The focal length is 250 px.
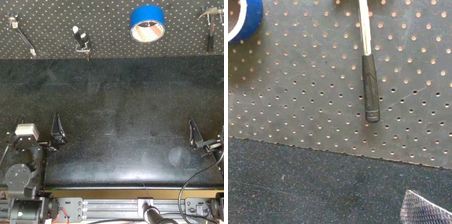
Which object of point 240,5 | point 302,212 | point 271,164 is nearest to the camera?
point 302,212

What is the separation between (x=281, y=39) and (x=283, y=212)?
21.7 cm

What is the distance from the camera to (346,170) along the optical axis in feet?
1.159

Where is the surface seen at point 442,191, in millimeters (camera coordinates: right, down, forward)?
(121, 98, 337)

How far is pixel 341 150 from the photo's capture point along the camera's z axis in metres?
0.382

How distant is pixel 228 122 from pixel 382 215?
0.863ft

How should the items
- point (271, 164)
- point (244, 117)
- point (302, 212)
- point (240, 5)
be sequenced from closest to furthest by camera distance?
point (302, 212) → point (240, 5) → point (271, 164) → point (244, 117)

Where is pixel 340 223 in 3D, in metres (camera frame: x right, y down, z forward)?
(0.000, 0.121, 0.276)

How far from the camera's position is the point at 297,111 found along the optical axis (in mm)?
365

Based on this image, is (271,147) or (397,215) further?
(271,147)

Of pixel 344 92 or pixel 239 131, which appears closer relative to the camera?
pixel 344 92

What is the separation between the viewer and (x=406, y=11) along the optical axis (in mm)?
304

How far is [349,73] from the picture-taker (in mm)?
337

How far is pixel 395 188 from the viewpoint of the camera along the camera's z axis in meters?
0.334

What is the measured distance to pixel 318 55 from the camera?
0.332 m

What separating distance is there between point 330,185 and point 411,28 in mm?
209

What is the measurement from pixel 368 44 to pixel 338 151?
0.523 feet

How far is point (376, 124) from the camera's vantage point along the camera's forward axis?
361mm

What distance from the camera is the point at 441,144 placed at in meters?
0.362

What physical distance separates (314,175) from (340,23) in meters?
0.196

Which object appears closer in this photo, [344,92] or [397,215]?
[397,215]

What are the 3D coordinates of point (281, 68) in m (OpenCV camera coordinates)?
(-0.080, -0.060, 0.343)

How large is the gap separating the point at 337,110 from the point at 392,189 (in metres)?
0.122
